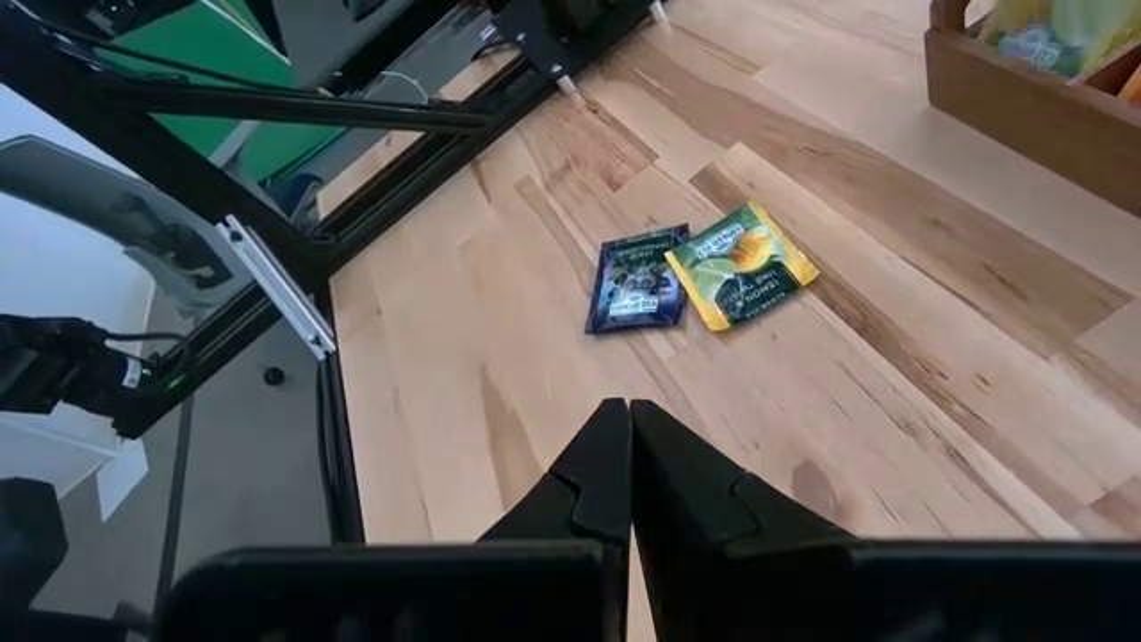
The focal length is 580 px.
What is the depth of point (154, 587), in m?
1.824
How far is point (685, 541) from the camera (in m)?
0.068
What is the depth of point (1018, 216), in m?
0.278
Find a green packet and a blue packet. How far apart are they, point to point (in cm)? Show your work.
Green packet: at (738, 266), depth ≈ 33.9 cm
Blue packet: at (639, 293), depth ≈ 36.8 cm
Gap across the image ≈ 5.7 cm
Depth gap = 36.8 - 33.9 = 2.9 cm
Distance = sqrt(gap across the image^2 + depth gap^2) = sqrt(5.7^2 + 2.9^2) = 6.4 cm
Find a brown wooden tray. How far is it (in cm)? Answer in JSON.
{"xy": [1063, 123], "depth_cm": 25.9}
